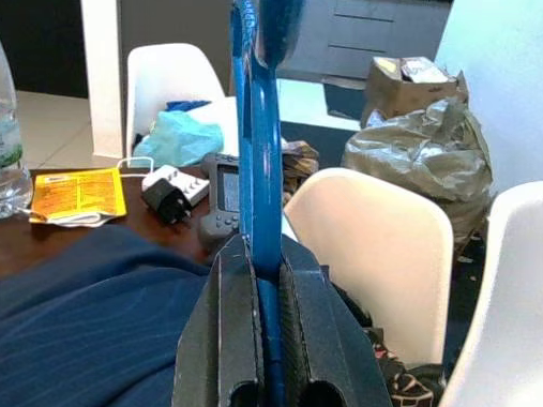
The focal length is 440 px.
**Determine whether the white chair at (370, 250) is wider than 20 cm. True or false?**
True.

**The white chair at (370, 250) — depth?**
It's 648 mm away.

